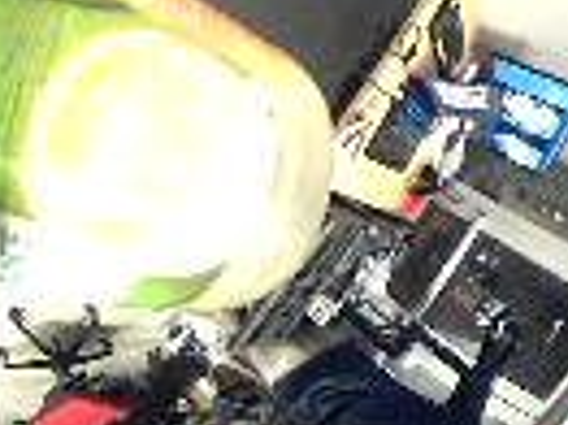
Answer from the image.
Tell me how far into the scene point column 513, row 19 sits, measured from the camera.
Answer: 0.85 m
I'd like the distance from the camera to point column 561, row 249.
Answer: 2.04 m
Which is closer to where the photo was taken from, point column 422, row 266 or point column 179, row 323?
Answer: point column 179, row 323
What distance separates point column 531, row 75 from the camera?
Answer: 0.86 m
distance from camera to point column 513, row 205?
Answer: 2.41 m
Along the viewing direction, how far away is point column 353, row 271?
Answer: 1.37 m
